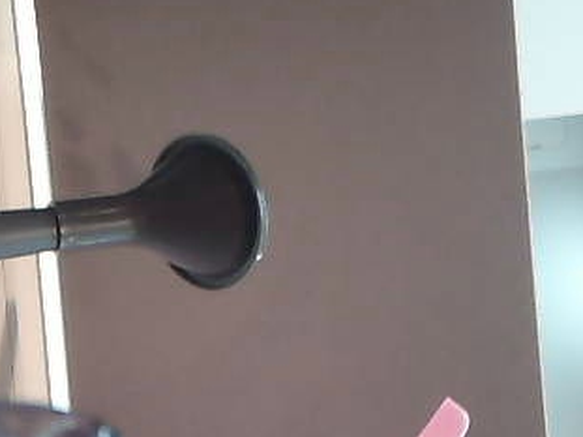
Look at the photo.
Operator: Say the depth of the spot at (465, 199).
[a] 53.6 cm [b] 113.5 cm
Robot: [a] 53.6 cm
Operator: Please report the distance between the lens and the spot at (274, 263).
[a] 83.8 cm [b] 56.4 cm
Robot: [b] 56.4 cm
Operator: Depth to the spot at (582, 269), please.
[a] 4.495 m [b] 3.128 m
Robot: [a] 4.495 m
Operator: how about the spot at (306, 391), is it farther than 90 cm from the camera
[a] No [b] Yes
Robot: [a] No
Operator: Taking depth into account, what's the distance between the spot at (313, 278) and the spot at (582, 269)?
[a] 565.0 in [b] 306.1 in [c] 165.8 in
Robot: [c] 165.8 in
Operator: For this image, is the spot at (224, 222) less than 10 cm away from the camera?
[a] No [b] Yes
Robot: [a] No
